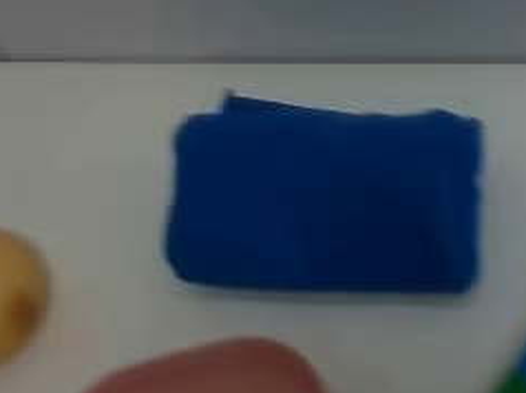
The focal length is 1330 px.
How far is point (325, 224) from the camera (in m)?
0.627
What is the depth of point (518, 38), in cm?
69.1
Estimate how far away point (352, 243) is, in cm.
62.3
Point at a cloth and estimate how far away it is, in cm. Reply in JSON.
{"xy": [297, 197], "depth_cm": 63.0}
